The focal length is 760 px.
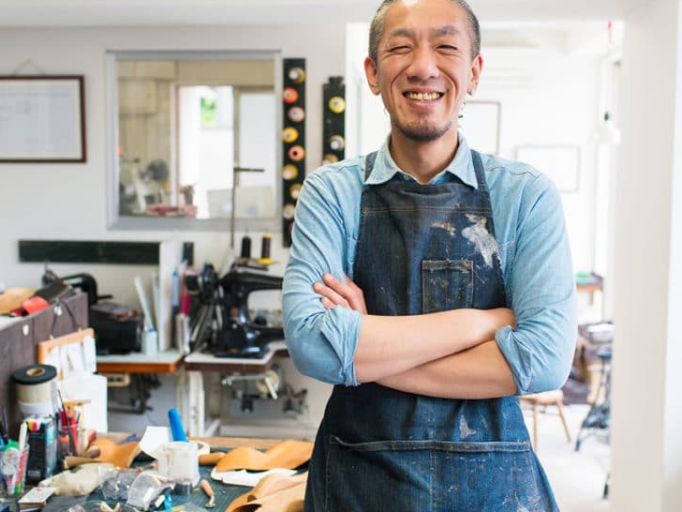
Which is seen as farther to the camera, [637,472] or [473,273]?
[637,472]

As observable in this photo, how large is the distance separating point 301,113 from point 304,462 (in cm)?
232

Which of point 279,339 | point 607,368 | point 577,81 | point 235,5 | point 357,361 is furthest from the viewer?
point 577,81

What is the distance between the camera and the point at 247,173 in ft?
14.4

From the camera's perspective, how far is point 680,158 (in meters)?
2.95

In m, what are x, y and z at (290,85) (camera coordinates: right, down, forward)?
(-0.28, -0.95, 4.21)

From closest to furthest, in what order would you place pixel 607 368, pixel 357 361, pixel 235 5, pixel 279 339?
1. pixel 357 361
2. pixel 235 5
3. pixel 279 339
4. pixel 607 368

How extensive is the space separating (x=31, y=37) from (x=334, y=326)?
3.82 m

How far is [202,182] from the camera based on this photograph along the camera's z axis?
4442 mm

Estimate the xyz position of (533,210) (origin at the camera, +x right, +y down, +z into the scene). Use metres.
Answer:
(0.34, -0.08, 1.35)

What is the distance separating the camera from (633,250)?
3.40 meters

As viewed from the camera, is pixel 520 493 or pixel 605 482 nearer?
pixel 520 493

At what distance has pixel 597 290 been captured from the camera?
6.75m

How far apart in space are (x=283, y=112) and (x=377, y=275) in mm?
3009

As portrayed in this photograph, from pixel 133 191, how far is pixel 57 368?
1983 millimetres

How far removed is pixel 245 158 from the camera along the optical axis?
4348 mm

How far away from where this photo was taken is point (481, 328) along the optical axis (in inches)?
52.4

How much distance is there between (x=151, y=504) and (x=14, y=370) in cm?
73

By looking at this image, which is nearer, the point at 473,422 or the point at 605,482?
the point at 473,422

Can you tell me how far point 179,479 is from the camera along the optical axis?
2217 millimetres

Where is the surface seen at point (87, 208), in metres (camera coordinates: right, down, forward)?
(-1.49, -0.28, 4.45)

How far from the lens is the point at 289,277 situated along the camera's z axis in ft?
4.48

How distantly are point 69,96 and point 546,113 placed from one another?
4544 mm
